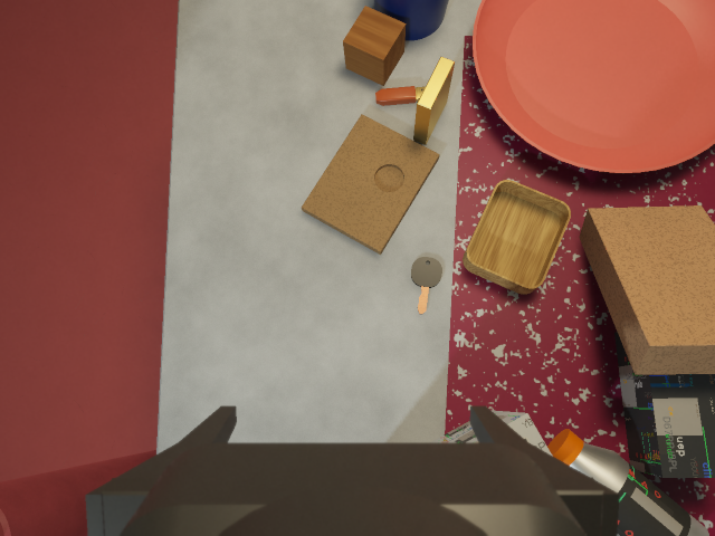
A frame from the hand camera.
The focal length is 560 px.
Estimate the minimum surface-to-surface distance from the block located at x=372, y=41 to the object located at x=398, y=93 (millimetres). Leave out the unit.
8

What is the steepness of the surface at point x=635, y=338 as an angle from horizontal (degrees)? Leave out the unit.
90

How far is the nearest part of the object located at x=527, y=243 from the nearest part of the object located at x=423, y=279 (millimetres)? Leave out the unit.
19

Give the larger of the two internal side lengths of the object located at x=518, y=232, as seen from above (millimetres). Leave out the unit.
78

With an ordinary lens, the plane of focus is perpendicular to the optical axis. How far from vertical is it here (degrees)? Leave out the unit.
76

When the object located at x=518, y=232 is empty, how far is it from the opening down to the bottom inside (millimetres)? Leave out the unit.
23

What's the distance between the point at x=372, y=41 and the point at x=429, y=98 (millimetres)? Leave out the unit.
88

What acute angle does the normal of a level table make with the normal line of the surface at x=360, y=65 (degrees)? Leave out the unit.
90

